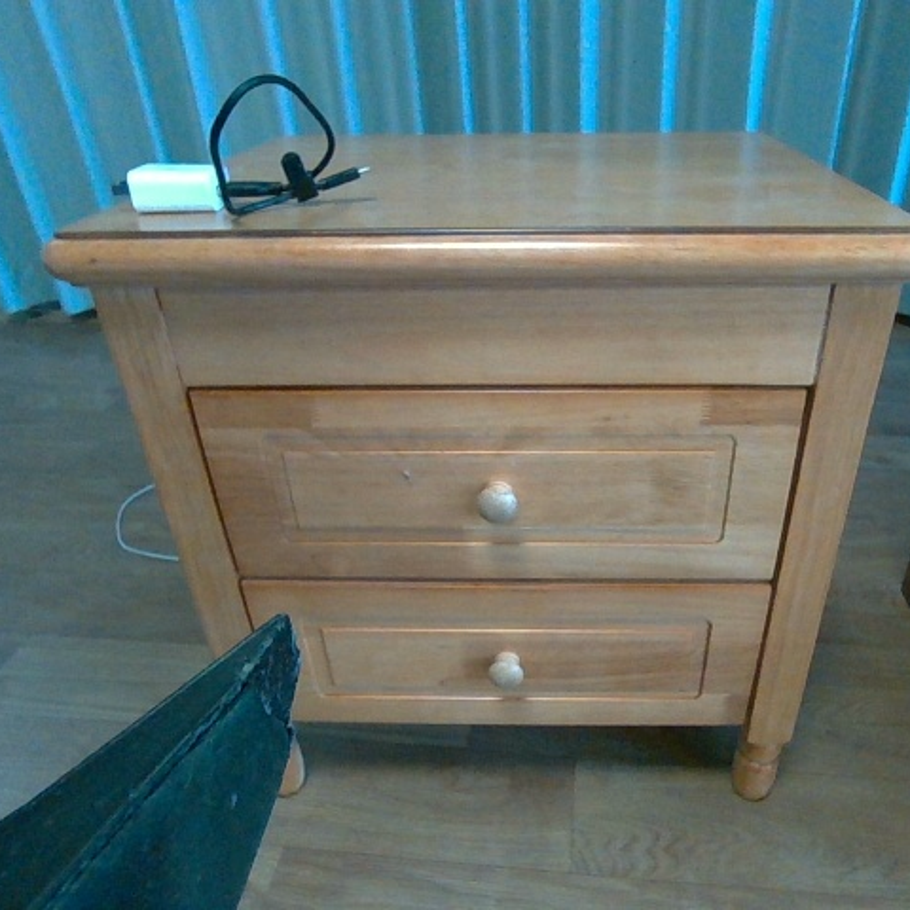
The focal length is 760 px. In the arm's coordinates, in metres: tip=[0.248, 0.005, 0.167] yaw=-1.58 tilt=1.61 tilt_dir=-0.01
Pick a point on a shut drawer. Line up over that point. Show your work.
Shut drawer: at (497, 486)
Where the gripper would land: below the picture
Error right in the picture ≈ -0.039 m
Error up in the picture ≈ 0.334 m
Picture right, in the arm's axes = (cos(yaw), sin(yaw)) = (cos(-1.58), sin(-1.58)) = (-0.009, -1.000)
Picture up, in the arm's axes = (-sin(yaw), cos(yaw)) = (1.000, -0.009)
Move = error right * picture right + error up * picture up = -0.039 * (-0.009, -1.000) + 0.334 * (1.000, -0.009) = (0.334, 0.036) m
Goal = tip + move = (0.248, 0.005) + (0.334, 0.036) = (0.582, 0.041) m
Distance to move = sqrt(0.334^2 + 0.036^2) = 0.336 m
Lined up before the move (within 0.02 m)? 0.336 >= 0.02, so no
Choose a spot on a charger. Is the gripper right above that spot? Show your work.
Charger: at (175, 184)
Where the gripper would land: below the picture
Error right in the picture ≈ -0.214 m
Error up in the picture ≈ 0.369 m
Picture right, in the arm's axes = (cos(yaw), sin(yaw)) = (cos(-1.58), sin(-1.58)) = (-0.009, -1.000)
Picture up, in the arm's axes = (-sin(yaw), cos(yaw)) = (1.000, -0.009)
Move = error right * picture right + error up * picture up = -0.214 * (-0.009, -1.000) + 0.369 * (1.000, -0.009) = (0.371, 0.211) m
Goal = tip + move = (0.248, 0.005) + (0.371, 0.211) = (0.619, 0.216) m
Distance to move = sqrt(0.371^2 + 0.211^2) = 0.427 m
Lined up (within 0.02 m)? 0.427 >= 0.02, so no
